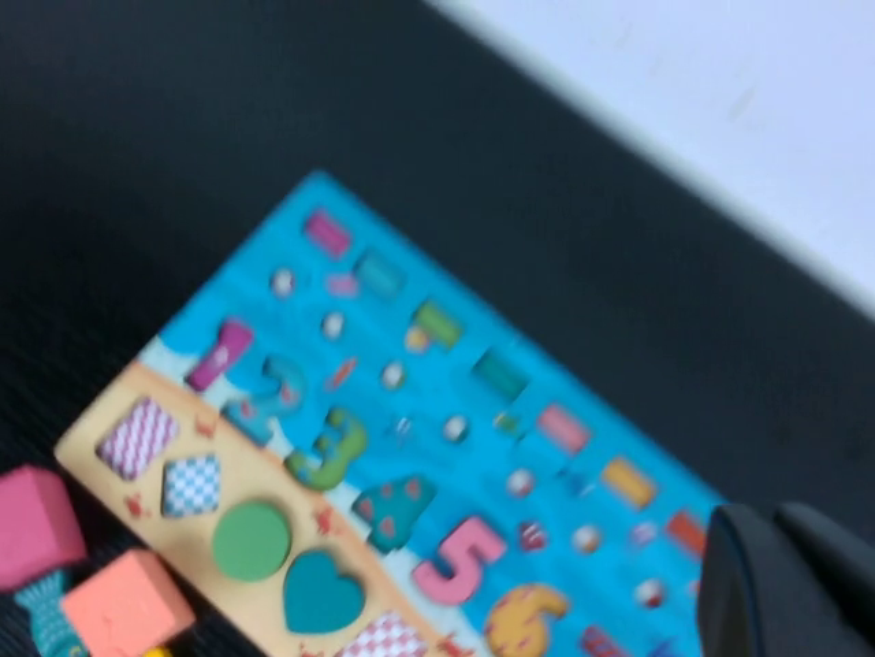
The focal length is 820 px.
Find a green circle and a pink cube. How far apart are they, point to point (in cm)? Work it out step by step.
Green circle: pixel (253, 561), depth ~ 37.0 cm
Pink cube: pixel (41, 534), depth ~ 34.9 cm
Gap in the image plane ~ 8.6 cm
Depth gap = 37.0 - 34.9 = 2.1 cm
Distance = sqrt(gap in the image plane**2 + depth gap**2) = sqrt(8.6**2 + 2.1**2) = 8.9 cm
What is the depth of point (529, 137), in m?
0.445
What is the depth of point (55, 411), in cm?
39.6
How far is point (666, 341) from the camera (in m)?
0.421
